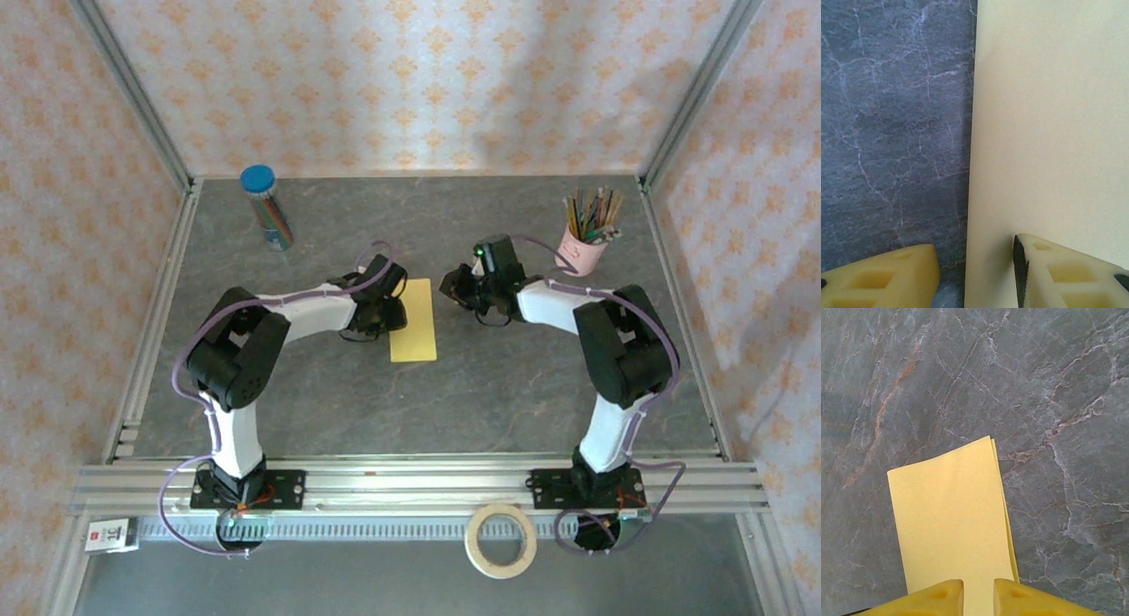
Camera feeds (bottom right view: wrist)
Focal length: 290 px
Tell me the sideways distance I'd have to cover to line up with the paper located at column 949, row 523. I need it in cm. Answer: 2 centimeters left.
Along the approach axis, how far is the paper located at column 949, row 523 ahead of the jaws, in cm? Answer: Approximately 8 centimeters.
